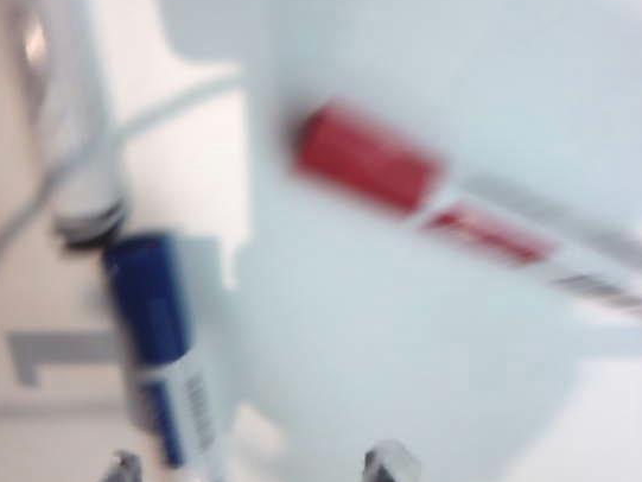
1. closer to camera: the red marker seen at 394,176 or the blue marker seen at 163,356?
the red marker
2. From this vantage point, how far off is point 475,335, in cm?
15.8 centimetres
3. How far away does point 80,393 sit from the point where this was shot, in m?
0.160 metres
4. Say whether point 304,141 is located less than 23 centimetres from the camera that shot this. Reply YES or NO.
YES
